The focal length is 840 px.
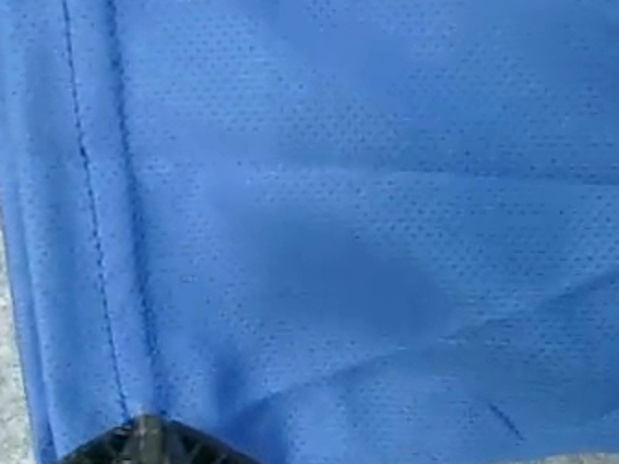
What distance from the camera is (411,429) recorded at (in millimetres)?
155

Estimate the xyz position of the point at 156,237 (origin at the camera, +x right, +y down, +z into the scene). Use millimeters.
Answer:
(-26, 1, 141)

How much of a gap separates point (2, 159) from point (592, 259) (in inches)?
3.97

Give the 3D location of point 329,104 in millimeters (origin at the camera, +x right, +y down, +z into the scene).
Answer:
(3, -21, 141)

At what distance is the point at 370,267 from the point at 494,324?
24 millimetres

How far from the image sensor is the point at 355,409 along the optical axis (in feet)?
0.497

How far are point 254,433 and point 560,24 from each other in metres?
0.086

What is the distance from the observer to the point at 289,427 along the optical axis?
14.9 centimetres

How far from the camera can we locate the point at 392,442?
0.156 meters

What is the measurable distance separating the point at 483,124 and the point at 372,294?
0.108 feet

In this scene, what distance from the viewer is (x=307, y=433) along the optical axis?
0.492 feet

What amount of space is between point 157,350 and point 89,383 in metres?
0.013

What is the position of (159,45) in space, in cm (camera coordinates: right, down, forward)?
(-2.4, -3.0, 13.7)

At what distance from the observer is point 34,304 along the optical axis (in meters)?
0.139

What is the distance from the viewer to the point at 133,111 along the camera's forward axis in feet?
0.454

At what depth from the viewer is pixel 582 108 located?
0.150 m

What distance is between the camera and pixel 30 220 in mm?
136

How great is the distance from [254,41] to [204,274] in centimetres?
3.9
